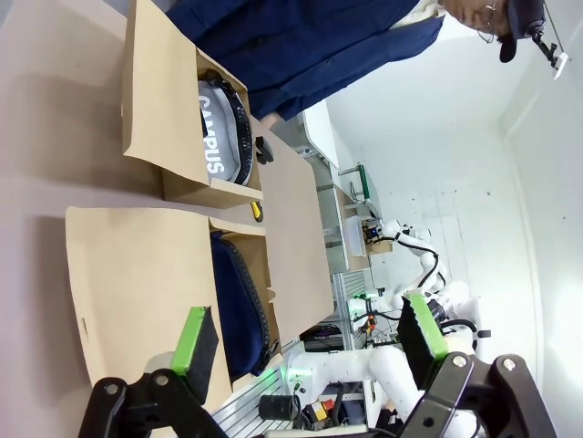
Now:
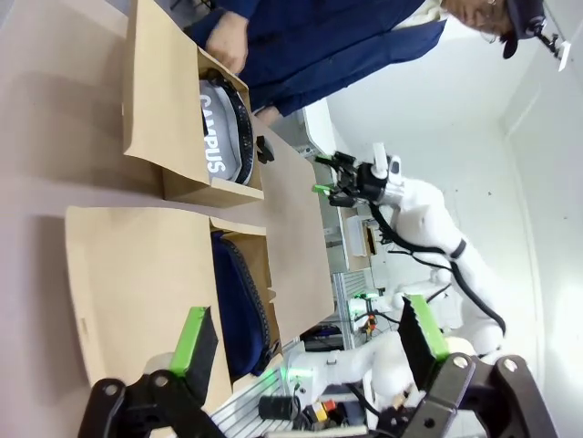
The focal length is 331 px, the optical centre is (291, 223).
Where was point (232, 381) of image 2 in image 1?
[232, 381]
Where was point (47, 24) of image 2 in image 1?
[47, 25]
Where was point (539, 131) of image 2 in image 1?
[538, 131]
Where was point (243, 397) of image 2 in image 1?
[244, 396]
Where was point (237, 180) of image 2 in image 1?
[236, 180]
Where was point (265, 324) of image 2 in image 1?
[264, 323]
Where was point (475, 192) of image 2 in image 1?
[474, 192]
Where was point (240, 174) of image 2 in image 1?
[240, 175]
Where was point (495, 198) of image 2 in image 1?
[494, 198]
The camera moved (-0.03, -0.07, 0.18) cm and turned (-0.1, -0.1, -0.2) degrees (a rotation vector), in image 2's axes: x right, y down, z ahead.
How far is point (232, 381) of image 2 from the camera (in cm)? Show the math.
In image 1: (232, 381)
Lens distortion: too large to triangulate
Depth ≈ 41.7 cm
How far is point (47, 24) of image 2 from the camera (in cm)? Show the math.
In image 1: (47, 25)
Lens distortion: too large to triangulate
Depth ≈ 28.1 cm
